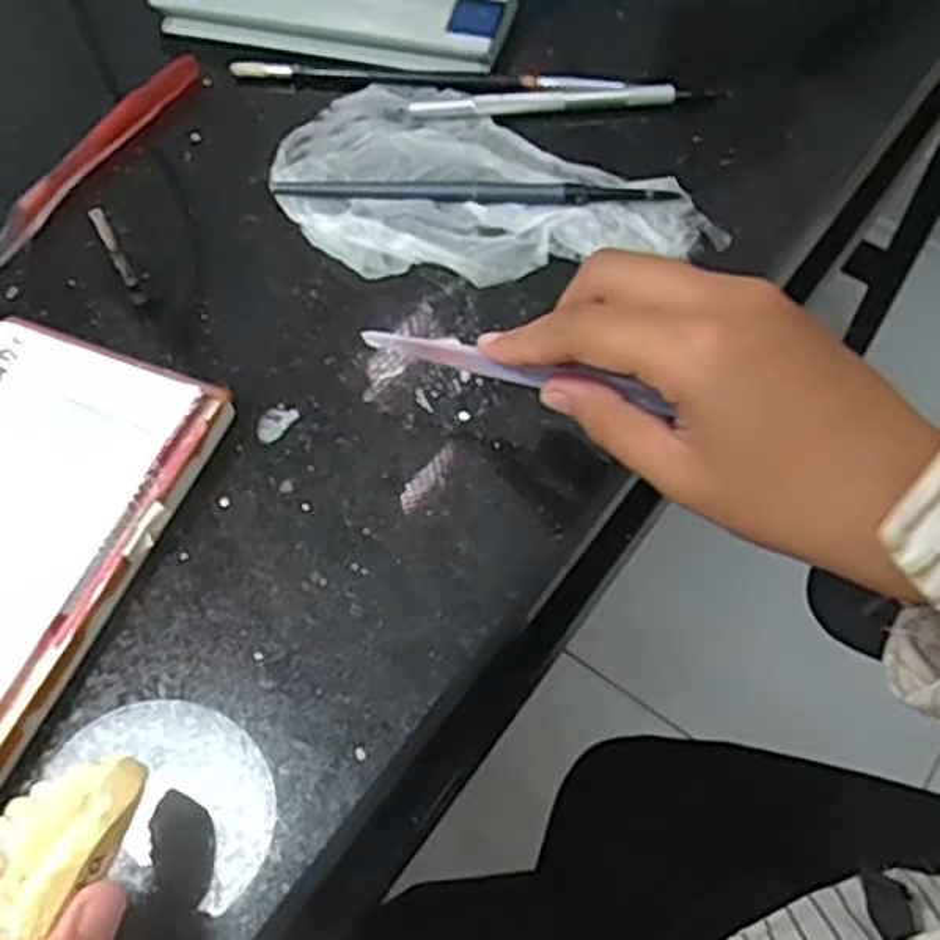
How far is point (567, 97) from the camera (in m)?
0.405
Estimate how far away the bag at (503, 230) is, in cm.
38.2
